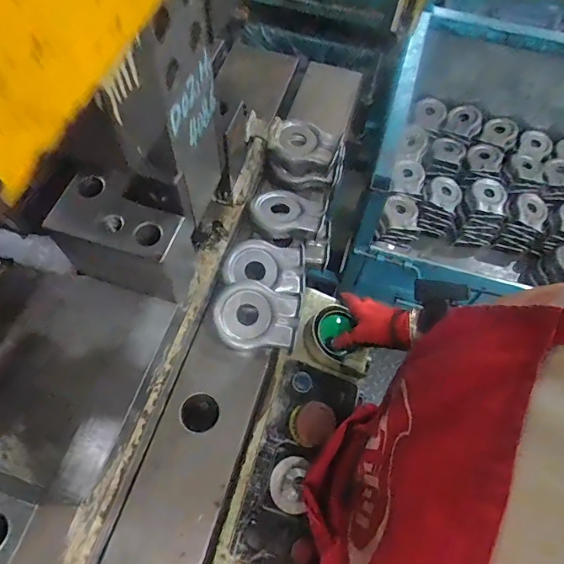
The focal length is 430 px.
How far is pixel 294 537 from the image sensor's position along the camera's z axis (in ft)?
1.741

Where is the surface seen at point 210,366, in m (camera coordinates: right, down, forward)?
(-0.101, 0.119, 0.608)

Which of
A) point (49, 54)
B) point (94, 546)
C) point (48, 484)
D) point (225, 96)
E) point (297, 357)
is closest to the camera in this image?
point (49, 54)

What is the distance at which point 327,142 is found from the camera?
72.5 centimetres

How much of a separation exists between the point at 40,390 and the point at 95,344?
0.070 meters

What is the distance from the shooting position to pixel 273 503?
55.0cm

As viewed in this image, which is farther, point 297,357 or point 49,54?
point 297,357

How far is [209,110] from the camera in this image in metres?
0.433

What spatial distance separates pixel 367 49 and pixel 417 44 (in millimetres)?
596

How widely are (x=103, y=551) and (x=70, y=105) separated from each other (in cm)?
50.3

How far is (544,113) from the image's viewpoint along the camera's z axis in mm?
1040

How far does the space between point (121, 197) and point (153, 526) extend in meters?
0.388

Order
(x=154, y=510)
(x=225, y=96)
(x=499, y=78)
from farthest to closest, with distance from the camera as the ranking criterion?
(x=499, y=78) > (x=225, y=96) > (x=154, y=510)

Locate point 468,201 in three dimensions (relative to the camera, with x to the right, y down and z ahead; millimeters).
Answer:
(473, -205, 1093)

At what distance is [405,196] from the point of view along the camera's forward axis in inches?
43.95

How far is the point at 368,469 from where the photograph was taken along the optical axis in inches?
12.62

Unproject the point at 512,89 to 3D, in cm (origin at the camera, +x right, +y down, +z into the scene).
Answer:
(54.5, -45.6, 102.1)

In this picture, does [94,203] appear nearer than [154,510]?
Yes

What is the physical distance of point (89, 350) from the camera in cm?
47.2

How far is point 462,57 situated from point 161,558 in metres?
1.131

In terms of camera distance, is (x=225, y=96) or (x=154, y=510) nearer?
(x=154, y=510)

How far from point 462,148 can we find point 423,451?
3.509 ft

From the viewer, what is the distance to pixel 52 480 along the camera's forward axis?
422mm
